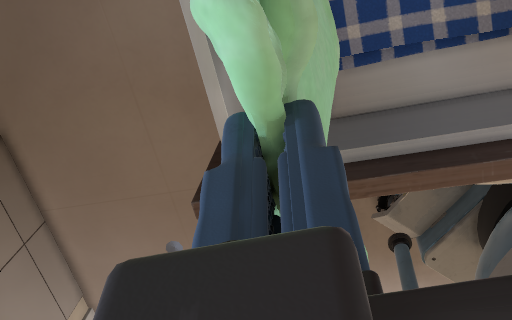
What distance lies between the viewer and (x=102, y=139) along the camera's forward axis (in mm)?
1249

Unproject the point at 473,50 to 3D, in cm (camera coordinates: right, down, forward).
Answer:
(18.3, -9.2, 39.1)

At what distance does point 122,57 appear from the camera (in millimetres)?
1134

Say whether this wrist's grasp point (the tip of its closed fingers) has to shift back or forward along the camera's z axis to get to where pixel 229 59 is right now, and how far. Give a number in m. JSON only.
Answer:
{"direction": "back", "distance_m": 0.028}

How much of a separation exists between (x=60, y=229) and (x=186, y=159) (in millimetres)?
491

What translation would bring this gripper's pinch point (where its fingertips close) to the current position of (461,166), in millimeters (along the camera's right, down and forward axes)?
(142, 11, 179)

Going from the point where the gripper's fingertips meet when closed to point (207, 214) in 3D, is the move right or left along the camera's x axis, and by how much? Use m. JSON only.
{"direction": "left", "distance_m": 0.019}

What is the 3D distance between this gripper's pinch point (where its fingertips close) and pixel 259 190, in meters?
0.044

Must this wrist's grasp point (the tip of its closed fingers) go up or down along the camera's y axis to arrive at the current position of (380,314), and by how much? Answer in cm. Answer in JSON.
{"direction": "down", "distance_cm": 2.9}

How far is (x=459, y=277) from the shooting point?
41.52 inches

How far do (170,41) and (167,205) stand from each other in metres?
0.468

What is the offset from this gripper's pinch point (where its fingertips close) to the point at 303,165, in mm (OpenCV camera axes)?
(5, 8, -40)

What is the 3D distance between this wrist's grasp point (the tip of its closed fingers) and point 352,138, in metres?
0.244

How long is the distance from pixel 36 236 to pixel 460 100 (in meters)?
1.285

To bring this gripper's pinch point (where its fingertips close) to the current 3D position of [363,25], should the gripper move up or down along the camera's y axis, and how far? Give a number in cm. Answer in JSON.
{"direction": "up", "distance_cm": 10.6}

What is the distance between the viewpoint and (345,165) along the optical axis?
1.235 feet

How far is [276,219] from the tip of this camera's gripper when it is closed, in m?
0.031

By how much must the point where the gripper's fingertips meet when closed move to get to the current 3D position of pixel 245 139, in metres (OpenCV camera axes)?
(-0.010, 0.000, -0.021)

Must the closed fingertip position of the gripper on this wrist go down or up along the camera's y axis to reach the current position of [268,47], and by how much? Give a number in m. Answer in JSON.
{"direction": "up", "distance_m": 0.024}

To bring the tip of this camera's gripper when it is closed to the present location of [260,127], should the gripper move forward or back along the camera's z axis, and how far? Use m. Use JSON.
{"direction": "back", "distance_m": 0.022}
